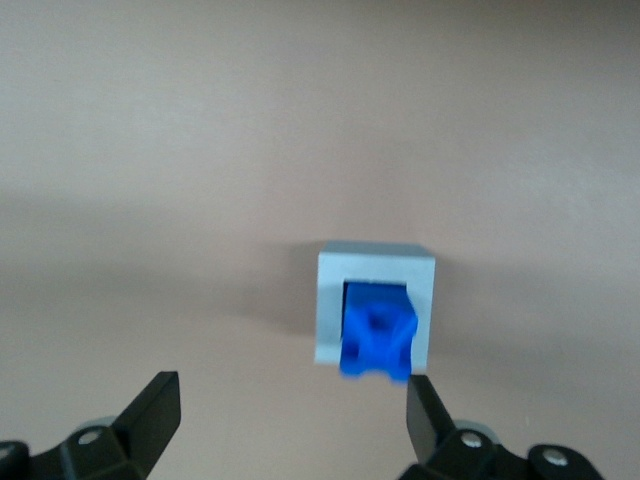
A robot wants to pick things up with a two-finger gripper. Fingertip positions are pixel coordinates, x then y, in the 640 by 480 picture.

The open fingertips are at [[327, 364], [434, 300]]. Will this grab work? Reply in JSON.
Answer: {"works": true}

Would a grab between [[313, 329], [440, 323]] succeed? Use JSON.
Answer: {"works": true}

